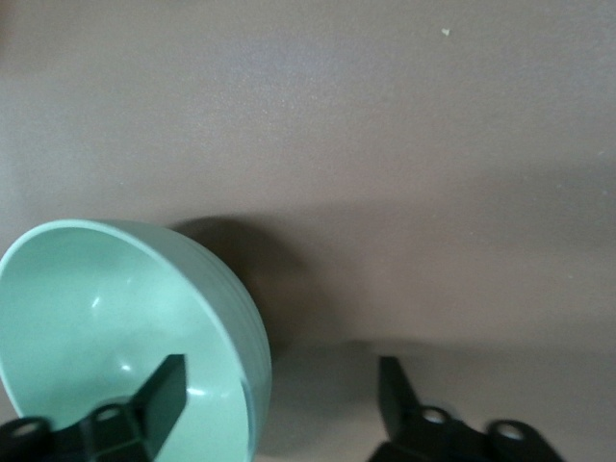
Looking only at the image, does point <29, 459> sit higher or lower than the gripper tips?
Lower
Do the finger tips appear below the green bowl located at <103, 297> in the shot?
Yep
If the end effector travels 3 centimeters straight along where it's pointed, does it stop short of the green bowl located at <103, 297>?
Yep
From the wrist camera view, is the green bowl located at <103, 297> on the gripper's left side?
Yep
